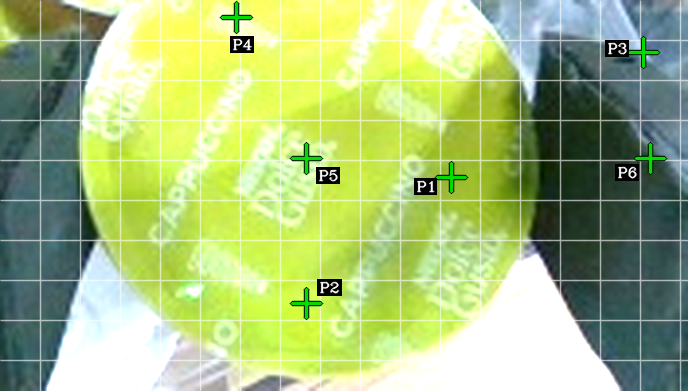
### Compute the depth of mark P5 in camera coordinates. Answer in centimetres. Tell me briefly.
The depth is 8.6 cm.

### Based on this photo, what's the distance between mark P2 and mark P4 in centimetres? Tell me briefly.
That's roughly 3.0 cm.

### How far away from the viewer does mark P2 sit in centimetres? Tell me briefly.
Looks like 8.4 cm.

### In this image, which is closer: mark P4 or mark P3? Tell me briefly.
The closer one is mark P4.

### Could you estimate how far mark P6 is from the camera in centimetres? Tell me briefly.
It's roughly 8.0 cm from the lens.

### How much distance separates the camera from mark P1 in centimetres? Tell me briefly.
9.0 cm from the camera.

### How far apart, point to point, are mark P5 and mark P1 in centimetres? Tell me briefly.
Roughly 1.5 cm in a straight line.

